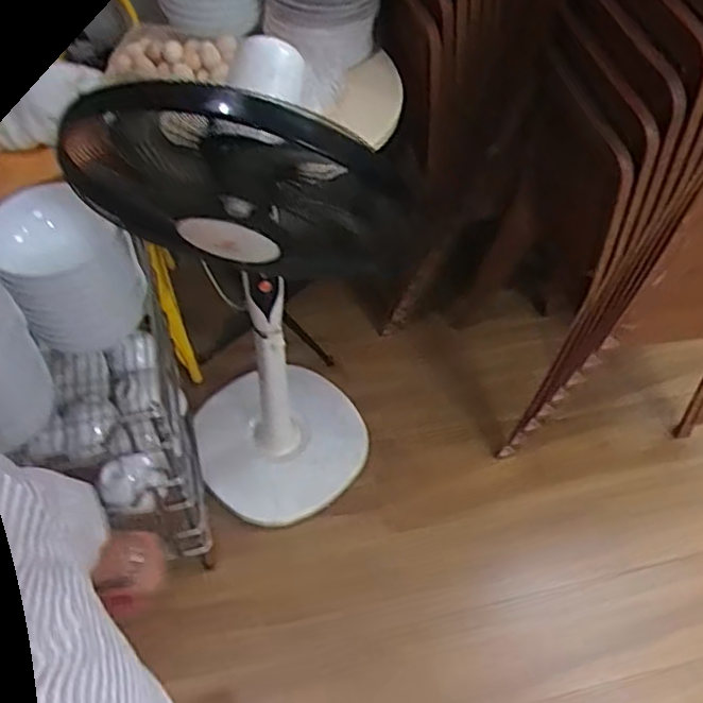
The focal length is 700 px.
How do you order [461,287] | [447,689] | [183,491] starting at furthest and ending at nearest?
[461,287], [447,689], [183,491]

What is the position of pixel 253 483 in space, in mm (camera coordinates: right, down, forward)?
(-222, 299, 1585)

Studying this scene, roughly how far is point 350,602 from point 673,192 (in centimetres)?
96.3

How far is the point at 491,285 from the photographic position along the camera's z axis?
182.2 cm

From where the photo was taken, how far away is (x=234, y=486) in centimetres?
159.3

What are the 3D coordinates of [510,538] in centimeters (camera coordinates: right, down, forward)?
(34.7, 41.0, 153.0)

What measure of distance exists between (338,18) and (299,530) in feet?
3.407

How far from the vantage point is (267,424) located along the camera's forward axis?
1604mm

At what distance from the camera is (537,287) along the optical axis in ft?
5.988

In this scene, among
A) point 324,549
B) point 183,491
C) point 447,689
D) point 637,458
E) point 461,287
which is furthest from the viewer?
point 461,287

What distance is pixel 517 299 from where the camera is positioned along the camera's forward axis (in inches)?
72.08

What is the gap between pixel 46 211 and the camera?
1.002 metres

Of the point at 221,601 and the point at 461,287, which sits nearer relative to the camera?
the point at 221,601

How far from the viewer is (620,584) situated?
4.858ft

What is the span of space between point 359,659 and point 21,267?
0.933 meters

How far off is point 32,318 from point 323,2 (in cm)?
73.3

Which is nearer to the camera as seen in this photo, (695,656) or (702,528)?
(695,656)

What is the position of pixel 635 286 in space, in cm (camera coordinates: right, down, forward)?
(50.8, -11.7, 125.3)

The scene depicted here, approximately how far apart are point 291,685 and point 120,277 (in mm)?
822

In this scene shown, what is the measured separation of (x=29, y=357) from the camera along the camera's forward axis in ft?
3.462

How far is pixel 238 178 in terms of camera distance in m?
0.860

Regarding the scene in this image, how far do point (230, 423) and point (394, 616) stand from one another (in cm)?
55.8

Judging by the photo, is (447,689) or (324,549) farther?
(324,549)
